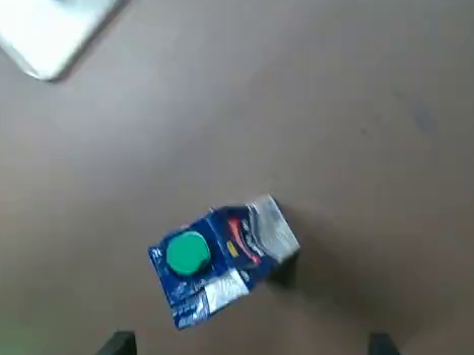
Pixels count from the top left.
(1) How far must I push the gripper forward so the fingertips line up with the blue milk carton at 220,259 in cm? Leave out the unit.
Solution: 15
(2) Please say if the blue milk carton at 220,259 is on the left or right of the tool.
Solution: left
